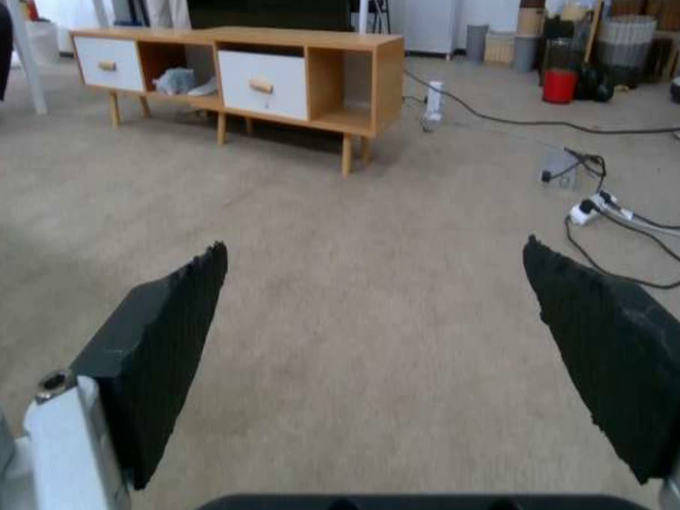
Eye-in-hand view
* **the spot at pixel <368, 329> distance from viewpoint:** 0.9 m.
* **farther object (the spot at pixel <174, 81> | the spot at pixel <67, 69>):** The spot at pixel <67, 69>.
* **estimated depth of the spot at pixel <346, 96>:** 1.7 m.
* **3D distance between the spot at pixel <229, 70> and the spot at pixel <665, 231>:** 1.7 m.
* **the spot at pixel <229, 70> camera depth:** 1.7 m.
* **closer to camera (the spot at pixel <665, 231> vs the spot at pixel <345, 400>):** The spot at pixel <345, 400>.
